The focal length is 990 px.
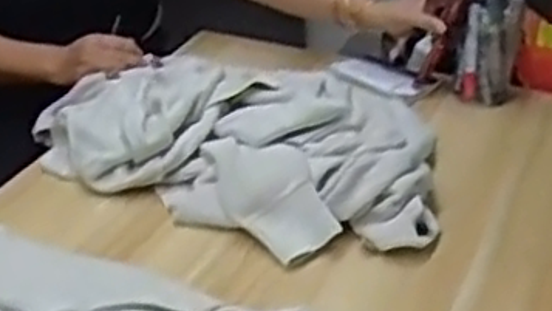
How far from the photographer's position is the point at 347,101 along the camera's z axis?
4.370 feet

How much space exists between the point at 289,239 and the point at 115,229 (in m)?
0.23

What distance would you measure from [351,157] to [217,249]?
0.19 metres

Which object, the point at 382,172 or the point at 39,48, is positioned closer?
the point at 382,172

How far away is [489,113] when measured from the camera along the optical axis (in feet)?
4.59

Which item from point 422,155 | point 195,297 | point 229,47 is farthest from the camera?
point 229,47

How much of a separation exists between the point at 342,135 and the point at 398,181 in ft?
0.35

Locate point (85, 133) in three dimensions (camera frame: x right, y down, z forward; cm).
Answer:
(-24.2, -2.8, 125.9)

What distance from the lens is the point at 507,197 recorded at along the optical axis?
1.25 meters

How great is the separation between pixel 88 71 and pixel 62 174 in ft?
0.71

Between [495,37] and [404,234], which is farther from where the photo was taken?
[495,37]

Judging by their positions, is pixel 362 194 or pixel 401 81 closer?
pixel 362 194

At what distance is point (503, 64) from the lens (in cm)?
141.5

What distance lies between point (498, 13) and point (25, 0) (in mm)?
703

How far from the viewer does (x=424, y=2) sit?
1.44 meters

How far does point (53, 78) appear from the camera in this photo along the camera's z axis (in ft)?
4.92

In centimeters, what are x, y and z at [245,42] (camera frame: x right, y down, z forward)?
(-5.1, -18.5, 162.8)

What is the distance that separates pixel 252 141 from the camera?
1.22 meters

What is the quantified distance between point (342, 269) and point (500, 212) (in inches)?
9.39

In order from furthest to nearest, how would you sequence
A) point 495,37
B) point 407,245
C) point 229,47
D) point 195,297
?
point 229,47 > point 495,37 > point 407,245 > point 195,297

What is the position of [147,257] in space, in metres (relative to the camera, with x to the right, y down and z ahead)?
(-0.151, 0.120, 1.168)

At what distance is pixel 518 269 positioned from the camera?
1.15 m

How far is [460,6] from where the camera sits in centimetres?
142.8
